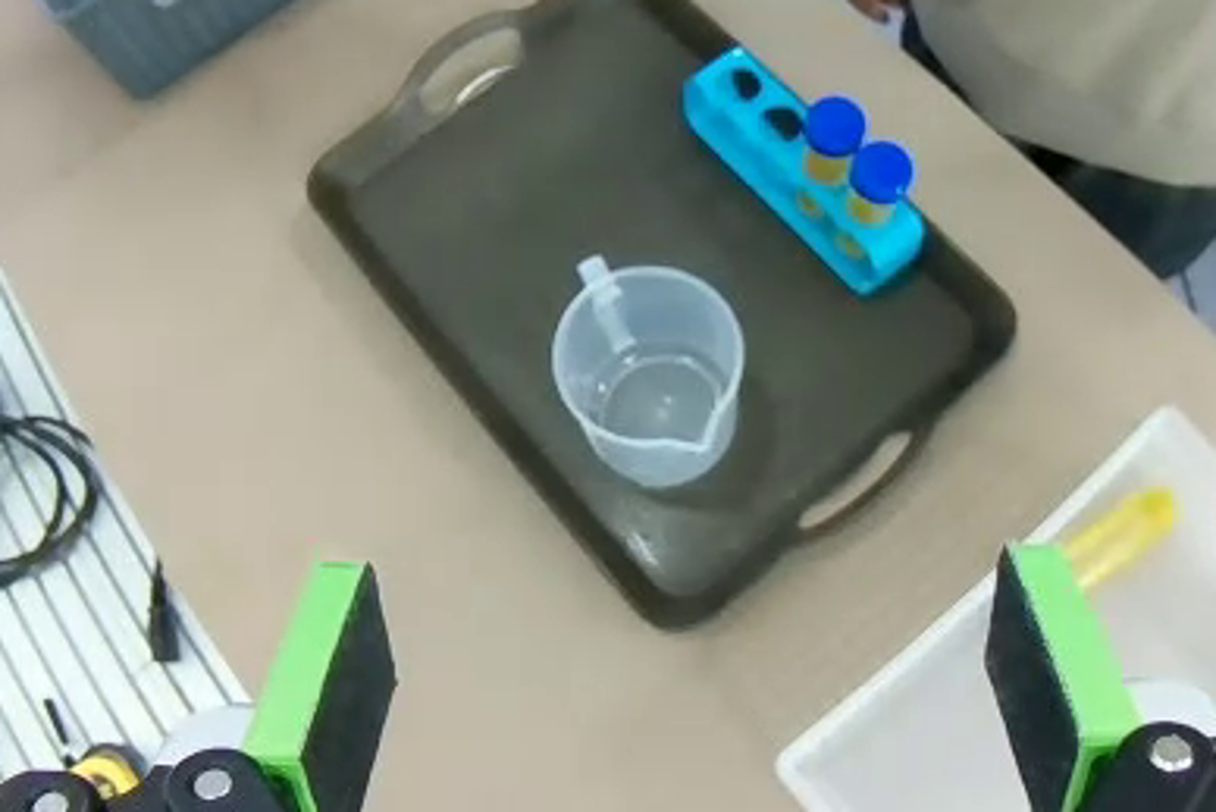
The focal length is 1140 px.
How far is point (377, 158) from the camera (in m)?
0.75
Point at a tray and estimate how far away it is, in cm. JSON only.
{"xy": [534, 148], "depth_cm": 75.1}
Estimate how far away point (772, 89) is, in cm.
68.7
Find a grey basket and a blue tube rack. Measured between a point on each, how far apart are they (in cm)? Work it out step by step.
Grey basket: pixel (152, 23), depth ≈ 73.5 cm
Blue tube rack: pixel (750, 133), depth ≈ 68.0 cm
Offset in the image plane ≈ 42.3 cm
Depth offset = 73.5 − 68.0 = 5.5 cm
Total distance = √(offset in the image plane² + depth offset²) = √(42.3² + 5.5²) = 42.7 cm
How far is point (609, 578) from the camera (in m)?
0.60
